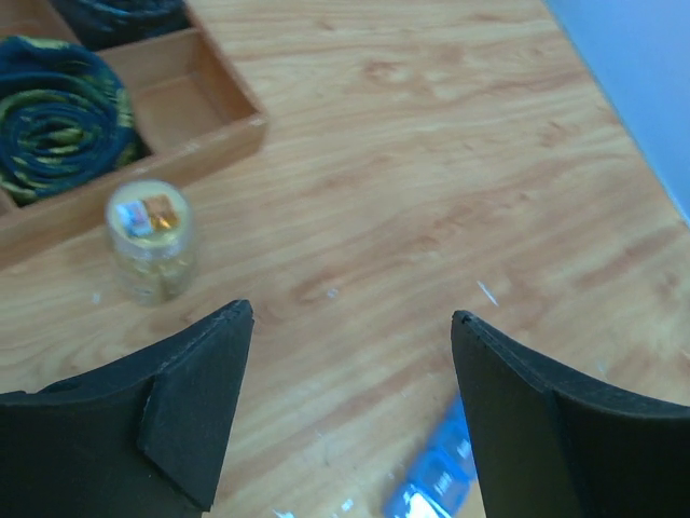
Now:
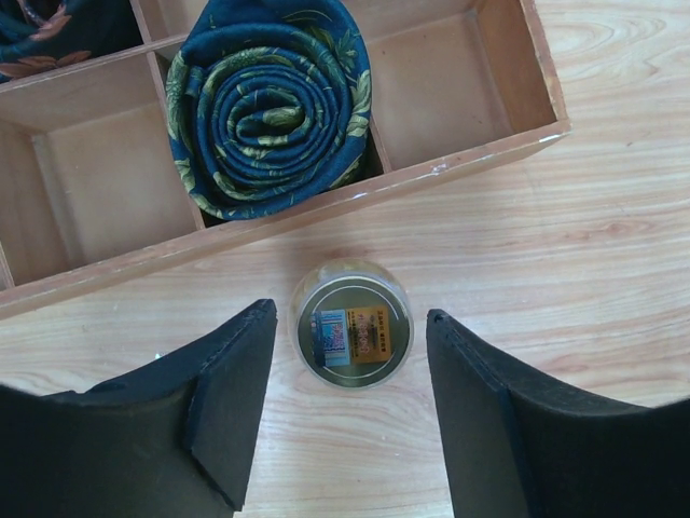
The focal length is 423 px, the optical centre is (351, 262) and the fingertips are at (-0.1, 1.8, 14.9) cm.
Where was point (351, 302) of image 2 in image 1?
[143, 195]
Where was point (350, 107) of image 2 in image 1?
[116, 114]
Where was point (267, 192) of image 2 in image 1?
[65, 178]
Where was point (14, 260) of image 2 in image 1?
out of view
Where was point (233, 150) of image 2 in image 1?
[29, 159]
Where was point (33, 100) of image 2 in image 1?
out of view
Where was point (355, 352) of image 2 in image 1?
[156, 225]
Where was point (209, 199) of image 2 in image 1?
[17, 184]
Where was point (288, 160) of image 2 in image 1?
[78, 161]
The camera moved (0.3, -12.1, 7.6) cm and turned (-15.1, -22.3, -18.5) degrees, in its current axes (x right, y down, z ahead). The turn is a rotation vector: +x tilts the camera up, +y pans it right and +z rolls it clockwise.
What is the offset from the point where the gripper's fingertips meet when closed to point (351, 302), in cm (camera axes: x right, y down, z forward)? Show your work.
In image 1: (143, 195)
Lens distortion: small
With the camera's turn undone = (143, 195) rotated by (15.1, 22.3, 18.5) degrees = (359, 48)
Disparity in y = 48 - 302 = -254 px
Pixels from centre = 48 - 262 = -214 px
Depth = (focal length * move down - pixels from centre * move ahead) / disparity = (423 * (-12.1) - (-214) * 7.6) / (-254) = (-5118.3 - (-1626.4)) / (-254) = -3491.9 / (-254) = 13.7 cm
Right of the camera = (x - centre x) * depth / focal length = (351 - 351) * 13.7 / 423 = 0.0 cm
Down from the camera = (y - centre y) * depth / focal length = (302 - 262) * 13.7 / 423 = 1.3 cm
From the fingertips = (right, down, depth) - fingertips = (0.0, 1.3, 13.7) - (-0.1, 1.8, 14.9) = (0.1, -0.5, -1.2) cm
Is that point where the fingertips would close? maybe
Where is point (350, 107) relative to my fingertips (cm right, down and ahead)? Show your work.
In image 1: (116, 114)
Lens distortion: small
With the camera's turn undone = (116, 114) rotated by (15.1, 22.3, 18.5) degrees = (357, -47)
Disparity in y = -47 - 107 = -154 px
Pixels from centre = -47 - 262 = -309 px
Depth = (focal length * move down - pixels from centre * move ahead) / disparity = (423 * (-12.1) - (-309) * 7.6) / (-154) = (-5118.3 - (-2348.4)) / (-154) = -2769.9 / (-154) = 18.0 cm
Right of the camera = (x - centre x) * depth / focal length = (350 - 351) * 18.0 / 423 = 0.0 cm
Down from the camera = (y - centre y) * depth / focal length = (107 - 262) * 18.0 / 423 = -6.6 cm
From the fingertips = (right, down, depth) - fingertips = (0.0, -6.6, 18.0) - (-0.1, 1.8, 14.9) = (0.1, -8.4, 3.1) cm
Is that point where the fingertips would close? no
